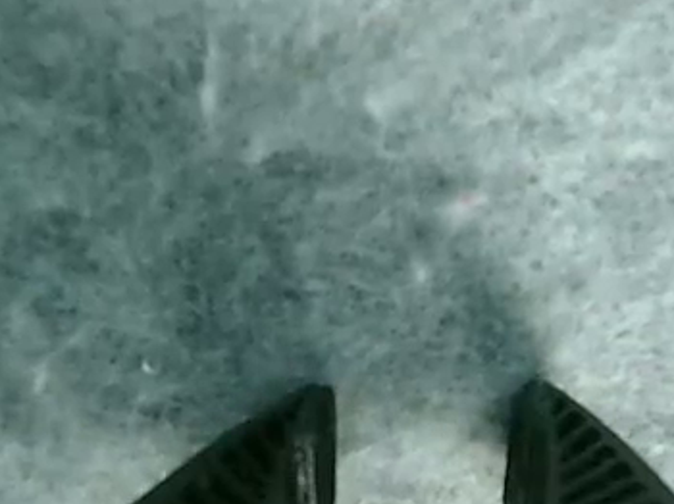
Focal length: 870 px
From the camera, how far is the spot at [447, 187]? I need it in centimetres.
Somewhere near 11.2 cm.
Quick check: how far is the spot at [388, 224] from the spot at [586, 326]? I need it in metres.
roughly 0.030 m
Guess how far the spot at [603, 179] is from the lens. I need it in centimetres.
11.0 cm from the camera.
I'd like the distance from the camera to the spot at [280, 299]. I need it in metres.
Around 0.117 m.
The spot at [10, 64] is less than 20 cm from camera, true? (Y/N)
Y.
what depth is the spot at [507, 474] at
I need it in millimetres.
The camera is 117 mm from the spot at [507, 474].
